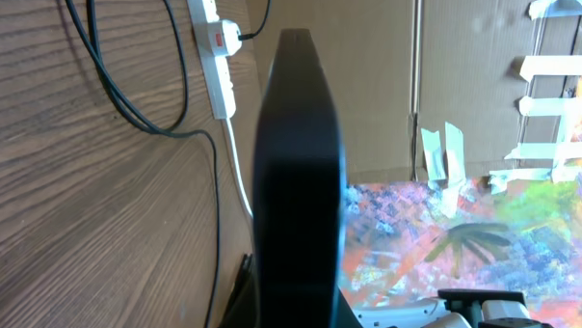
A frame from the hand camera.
Question: Under 60 cm from the camera, the spot at pixel (566, 113)?
[A] Yes
[B] No
Answer: [B] No

Question: am i right that the spot at pixel (153, 44) is further from camera than the spot at pixel (70, 241)
[A] No
[B] Yes
Answer: [B] Yes

Question: how far away is the spot at pixel (135, 179) from the camera in this shot
[A] 30.7 cm
[B] 54.5 cm
[C] 17.3 cm
[D] 9.7 cm
Answer: [A] 30.7 cm

